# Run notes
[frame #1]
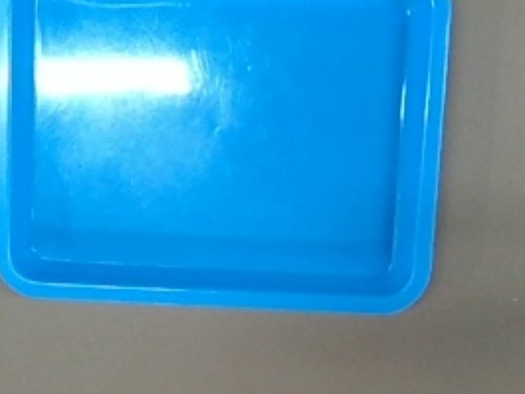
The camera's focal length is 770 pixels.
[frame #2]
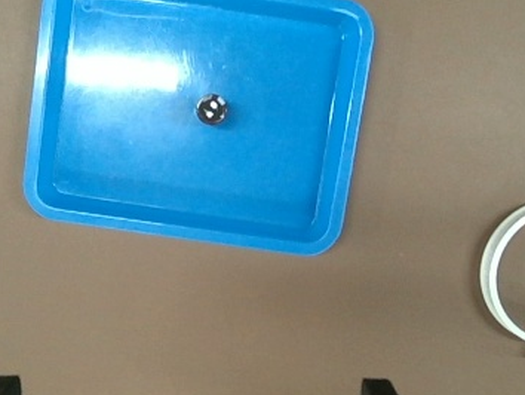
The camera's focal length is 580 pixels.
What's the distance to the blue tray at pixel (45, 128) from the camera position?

22.9 in

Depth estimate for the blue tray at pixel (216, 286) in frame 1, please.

23.3 in

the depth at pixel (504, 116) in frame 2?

25.0 in

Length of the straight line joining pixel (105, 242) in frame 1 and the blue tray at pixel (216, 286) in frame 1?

3.8 in

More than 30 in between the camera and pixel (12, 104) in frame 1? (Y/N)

N

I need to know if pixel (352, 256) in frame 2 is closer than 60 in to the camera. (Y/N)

Y

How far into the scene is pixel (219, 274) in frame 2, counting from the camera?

24.9 in

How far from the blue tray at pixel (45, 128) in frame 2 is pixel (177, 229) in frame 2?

6.8 in

